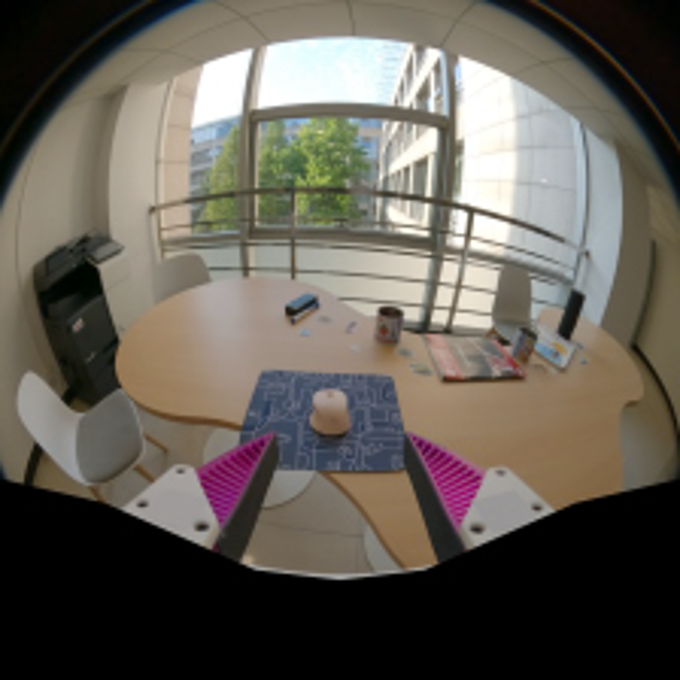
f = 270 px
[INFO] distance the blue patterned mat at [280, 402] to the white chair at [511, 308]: 1644mm
